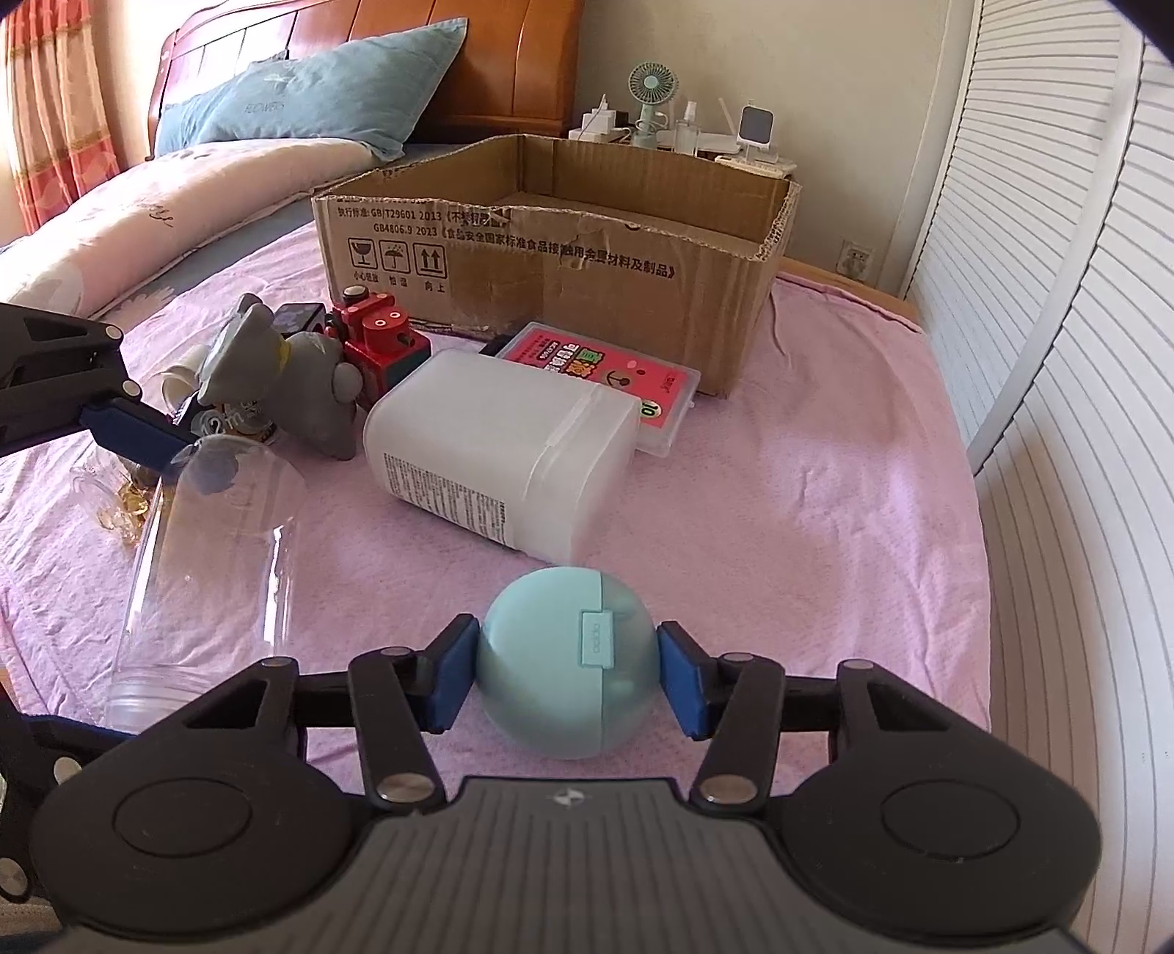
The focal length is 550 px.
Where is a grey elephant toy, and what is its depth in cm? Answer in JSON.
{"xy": [299, 382], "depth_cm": 19.4}
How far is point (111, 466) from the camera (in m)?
0.212
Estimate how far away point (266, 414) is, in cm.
19.9
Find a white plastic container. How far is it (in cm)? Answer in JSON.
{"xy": [511, 452], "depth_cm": 16.9}
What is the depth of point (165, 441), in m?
0.136
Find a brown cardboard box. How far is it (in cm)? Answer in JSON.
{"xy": [642, 249], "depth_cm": 21.5}
